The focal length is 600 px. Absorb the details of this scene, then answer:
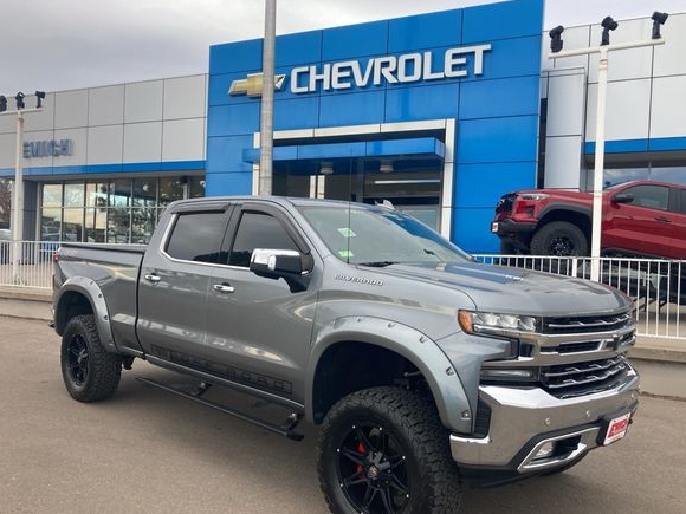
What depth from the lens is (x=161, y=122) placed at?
21503 mm

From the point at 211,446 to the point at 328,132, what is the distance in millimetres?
13261

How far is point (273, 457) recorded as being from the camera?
15.4 feet

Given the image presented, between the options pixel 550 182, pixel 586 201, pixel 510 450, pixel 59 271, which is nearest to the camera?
pixel 510 450

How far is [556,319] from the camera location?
309 cm

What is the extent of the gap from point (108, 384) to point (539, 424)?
14.3 ft

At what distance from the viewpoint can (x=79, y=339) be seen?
5.97m

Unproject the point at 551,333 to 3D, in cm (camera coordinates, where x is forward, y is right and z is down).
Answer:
(304, 105, 39)

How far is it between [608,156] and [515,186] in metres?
3.00

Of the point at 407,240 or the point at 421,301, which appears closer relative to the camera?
the point at 421,301

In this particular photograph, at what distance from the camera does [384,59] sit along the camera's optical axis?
53.9 feet

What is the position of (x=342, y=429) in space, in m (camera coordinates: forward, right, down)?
(3.47, 0.00, 1.00)

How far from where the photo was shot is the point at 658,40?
8.69 m

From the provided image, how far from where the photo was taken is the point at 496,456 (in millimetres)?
2912

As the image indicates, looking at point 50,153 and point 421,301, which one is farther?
point 50,153

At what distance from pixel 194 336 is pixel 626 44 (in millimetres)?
7568

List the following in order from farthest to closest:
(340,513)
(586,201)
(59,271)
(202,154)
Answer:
(202,154)
(586,201)
(59,271)
(340,513)

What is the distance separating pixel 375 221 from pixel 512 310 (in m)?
1.69

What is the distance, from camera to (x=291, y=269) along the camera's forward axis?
3633 mm

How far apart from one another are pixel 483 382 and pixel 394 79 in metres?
14.4

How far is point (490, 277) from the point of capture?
11.7 feet

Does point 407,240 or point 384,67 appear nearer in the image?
point 407,240

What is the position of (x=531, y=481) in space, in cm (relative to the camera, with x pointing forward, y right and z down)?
(442, 138, 164)
